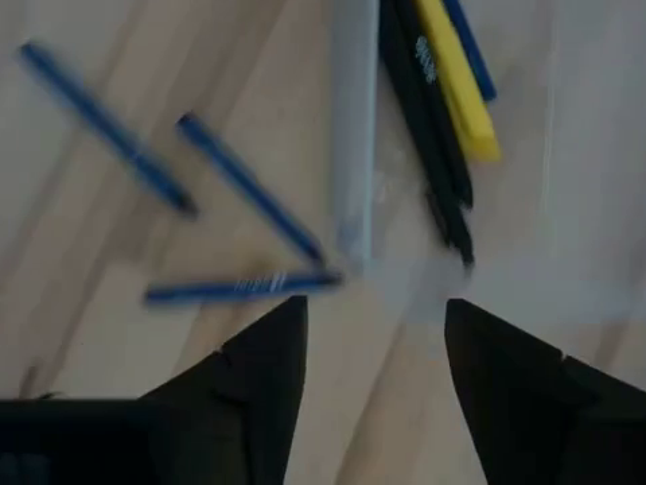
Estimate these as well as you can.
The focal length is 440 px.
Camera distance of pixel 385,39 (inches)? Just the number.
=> 8.1
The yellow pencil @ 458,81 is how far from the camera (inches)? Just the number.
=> 8.0
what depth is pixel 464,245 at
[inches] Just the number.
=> 8.7
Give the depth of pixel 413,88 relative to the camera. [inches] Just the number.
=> 8.1
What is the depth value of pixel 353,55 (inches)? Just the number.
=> 8.1
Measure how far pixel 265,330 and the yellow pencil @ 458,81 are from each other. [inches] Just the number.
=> 6.6
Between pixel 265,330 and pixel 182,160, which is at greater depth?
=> pixel 182,160
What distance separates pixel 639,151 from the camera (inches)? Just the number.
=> 9.9
